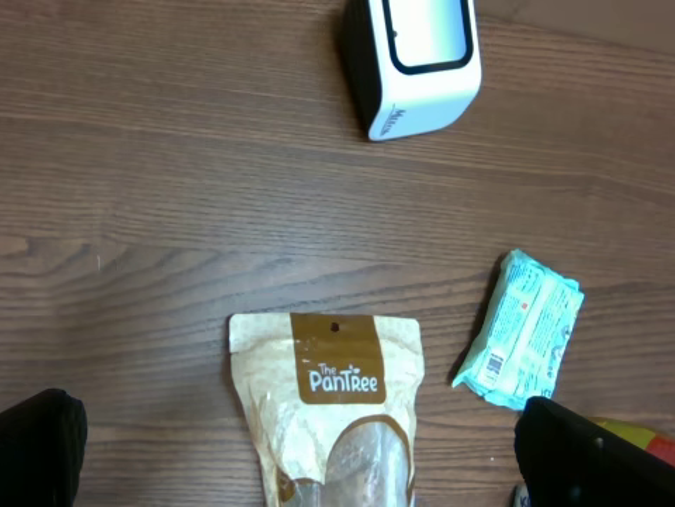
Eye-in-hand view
<question>Explaining to a person looking back at the camera: is the tan snack pouch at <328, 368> on their right or left relative to the teal packet at <512, 364>?</question>
<answer>right</answer>
<question>If your eyes travel up the frame, which of the teal packet at <512, 364> or the white barcode scanner is the final one they meet?</question>
<answer>the white barcode scanner</answer>
<question>To start with the rightmost of the two items in the image, which should the arm pick up, the tan snack pouch or the teal packet at <512, 364>?</question>
<answer>the teal packet</answer>
<question>If the arm jogs its gripper a bit to the left in the camera image, does that move it away from or toward the white barcode scanner?</question>
<answer>away from</answer>
<question>Would the white barcode scanner have a smaller row number than the tan snack pouch in an image array where row 0 is the top?</question>
<answer>yes</answer>
